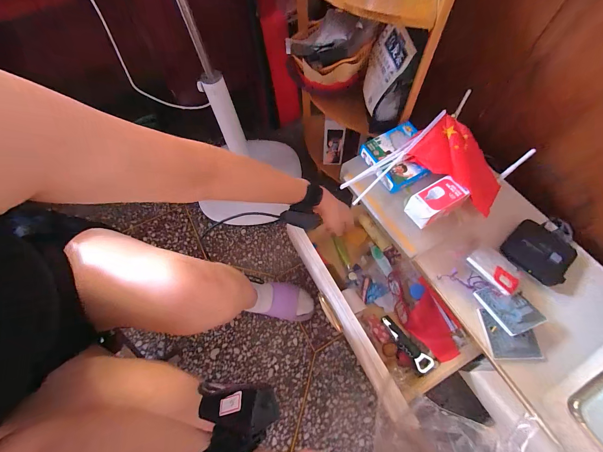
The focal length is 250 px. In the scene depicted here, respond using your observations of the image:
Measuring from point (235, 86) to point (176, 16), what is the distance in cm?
30.9

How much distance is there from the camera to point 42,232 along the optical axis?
39.3 cm

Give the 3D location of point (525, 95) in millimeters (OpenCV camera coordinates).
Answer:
(508, -295, 577)

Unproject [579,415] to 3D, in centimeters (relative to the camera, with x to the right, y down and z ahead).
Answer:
(34.1, 23.2, 31.2)

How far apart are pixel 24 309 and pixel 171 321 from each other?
23.6cm

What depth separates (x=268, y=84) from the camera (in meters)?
0.99

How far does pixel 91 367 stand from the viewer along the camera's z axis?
34.4cm

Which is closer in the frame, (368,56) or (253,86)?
(368,56)

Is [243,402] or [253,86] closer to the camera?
[243,402]

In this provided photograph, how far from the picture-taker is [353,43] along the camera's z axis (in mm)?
648

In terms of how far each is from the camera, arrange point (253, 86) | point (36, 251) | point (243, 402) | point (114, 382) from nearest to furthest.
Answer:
point (243, 402) < point (114, 382) < point (36, 251) < point (253, 86)

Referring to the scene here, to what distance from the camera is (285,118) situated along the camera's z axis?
107.9 cm

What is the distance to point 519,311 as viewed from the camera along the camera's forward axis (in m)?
0.44

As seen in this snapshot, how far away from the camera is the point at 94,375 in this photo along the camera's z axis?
1.071 ft

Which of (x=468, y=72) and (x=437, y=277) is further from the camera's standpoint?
(x=468, y=72)

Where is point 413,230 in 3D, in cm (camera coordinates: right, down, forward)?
(22.9, 1.0, 52.3)

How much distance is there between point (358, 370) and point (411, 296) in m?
0.27

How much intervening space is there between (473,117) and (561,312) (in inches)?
19.37

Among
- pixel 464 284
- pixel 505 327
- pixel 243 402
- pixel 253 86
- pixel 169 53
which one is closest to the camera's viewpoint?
pixel 243 402

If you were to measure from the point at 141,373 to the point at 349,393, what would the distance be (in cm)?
57.2

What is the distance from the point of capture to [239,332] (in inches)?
30.33

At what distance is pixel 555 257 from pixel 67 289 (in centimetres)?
87.1

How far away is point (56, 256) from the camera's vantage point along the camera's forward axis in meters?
0.40
